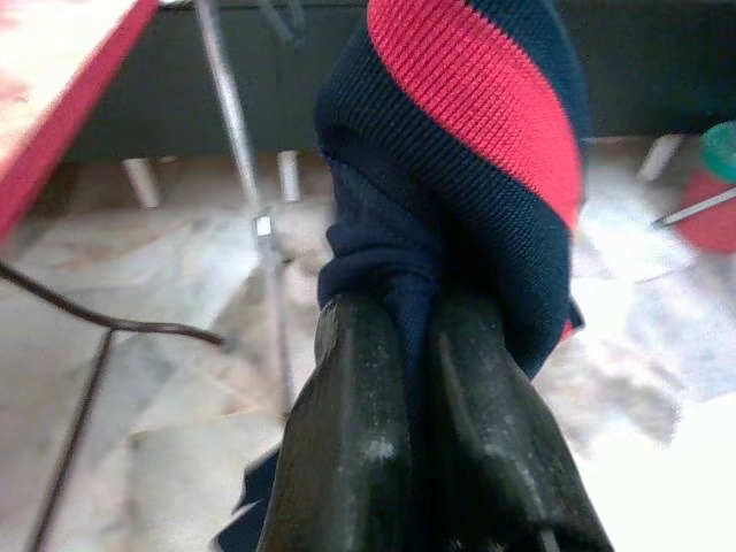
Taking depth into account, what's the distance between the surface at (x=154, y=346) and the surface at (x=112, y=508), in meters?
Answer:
~0.307 m
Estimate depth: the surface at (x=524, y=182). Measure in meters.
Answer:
~0.078 m
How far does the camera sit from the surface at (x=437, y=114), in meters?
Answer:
~0.073 m
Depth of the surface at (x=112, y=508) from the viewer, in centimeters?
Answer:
~74.7 cm
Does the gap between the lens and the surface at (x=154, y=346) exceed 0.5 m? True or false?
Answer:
true
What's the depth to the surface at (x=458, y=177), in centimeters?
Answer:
~7.8 cm
